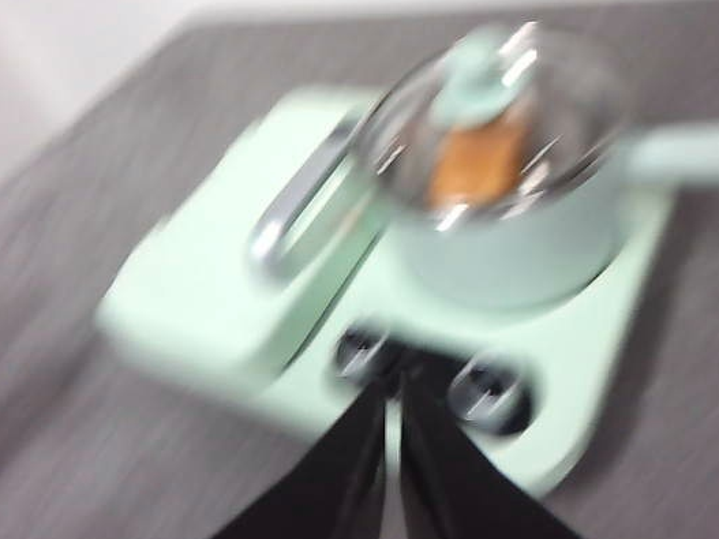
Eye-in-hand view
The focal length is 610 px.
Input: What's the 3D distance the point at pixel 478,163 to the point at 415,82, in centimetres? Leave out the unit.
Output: 8.5
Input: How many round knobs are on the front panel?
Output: Two knobs
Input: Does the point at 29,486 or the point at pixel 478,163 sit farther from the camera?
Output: point at 29,486
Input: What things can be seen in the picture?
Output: A mint-green toy stove with knobs and a metal handle, a pot with a clear lid and something orange showing through it, a dark grey surface, and black gripper fingers.
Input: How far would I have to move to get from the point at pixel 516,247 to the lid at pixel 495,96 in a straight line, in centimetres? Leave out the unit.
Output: 8.5
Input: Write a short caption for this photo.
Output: A blurry close-up of a pale green toy stove with a covered pot on it, seen from above a gripper.
